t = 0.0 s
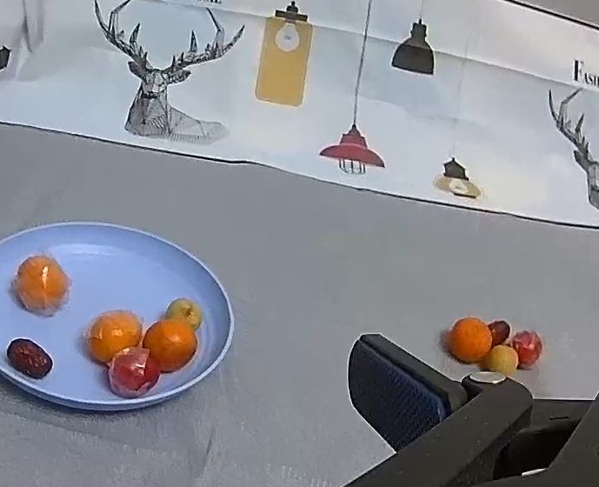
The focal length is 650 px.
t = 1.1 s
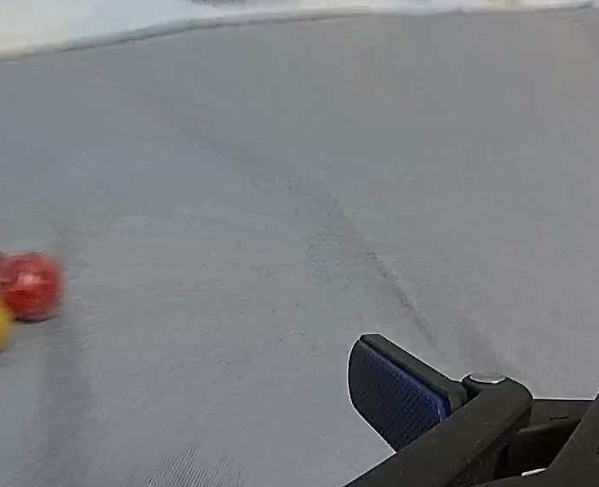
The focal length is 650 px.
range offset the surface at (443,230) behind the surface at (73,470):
15.5 cm
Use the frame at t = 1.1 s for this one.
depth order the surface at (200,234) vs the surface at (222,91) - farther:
the surface at (222,91)
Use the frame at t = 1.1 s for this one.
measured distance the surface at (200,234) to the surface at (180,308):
5.3 cm
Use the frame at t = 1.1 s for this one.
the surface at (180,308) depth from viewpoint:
30.2 cm
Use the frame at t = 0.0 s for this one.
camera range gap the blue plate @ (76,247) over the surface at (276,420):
8.2 cm
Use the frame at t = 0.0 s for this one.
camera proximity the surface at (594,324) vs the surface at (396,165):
the surface at (594,324)
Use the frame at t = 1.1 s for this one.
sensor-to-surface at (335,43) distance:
54.3 cm
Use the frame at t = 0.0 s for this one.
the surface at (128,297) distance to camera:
48.7 cm
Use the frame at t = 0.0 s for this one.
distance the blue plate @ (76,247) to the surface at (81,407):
17.4 cm
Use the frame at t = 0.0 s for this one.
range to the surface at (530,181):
81.2 cm
